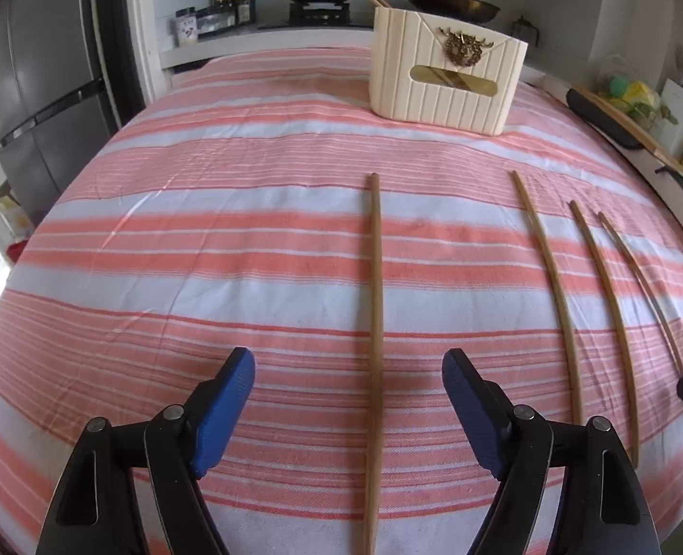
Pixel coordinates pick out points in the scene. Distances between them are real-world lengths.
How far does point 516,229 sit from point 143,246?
0.257 metres

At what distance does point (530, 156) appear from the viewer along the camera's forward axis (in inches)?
10.30

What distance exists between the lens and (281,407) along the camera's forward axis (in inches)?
4.39

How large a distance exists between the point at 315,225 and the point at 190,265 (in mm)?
79

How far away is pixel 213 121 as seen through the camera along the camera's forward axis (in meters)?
0.270

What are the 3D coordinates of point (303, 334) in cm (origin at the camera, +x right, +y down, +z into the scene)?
(-1.7, 2.6, 13.3)

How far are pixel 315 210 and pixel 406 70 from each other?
0.187 m

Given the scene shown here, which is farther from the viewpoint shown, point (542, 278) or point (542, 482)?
point (542, 278)

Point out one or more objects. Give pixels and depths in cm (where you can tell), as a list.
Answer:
- cream ribbed holder (445,86): 24.3 cm
- fridge (38,100)

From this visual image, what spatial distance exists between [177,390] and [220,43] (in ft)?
2.490

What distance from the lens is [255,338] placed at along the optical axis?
0.130 metres

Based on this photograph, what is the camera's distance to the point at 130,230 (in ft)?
0.558

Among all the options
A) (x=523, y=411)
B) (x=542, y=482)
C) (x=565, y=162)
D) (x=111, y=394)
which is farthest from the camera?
(x=565, y=162)

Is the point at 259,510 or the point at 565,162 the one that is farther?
the point at 565,162

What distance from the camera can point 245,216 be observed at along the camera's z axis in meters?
0.179

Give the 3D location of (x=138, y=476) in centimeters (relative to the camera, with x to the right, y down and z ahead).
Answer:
(-8.8, 8.6, 8.2)

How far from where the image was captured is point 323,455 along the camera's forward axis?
0.328ft

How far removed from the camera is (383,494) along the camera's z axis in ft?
0.295
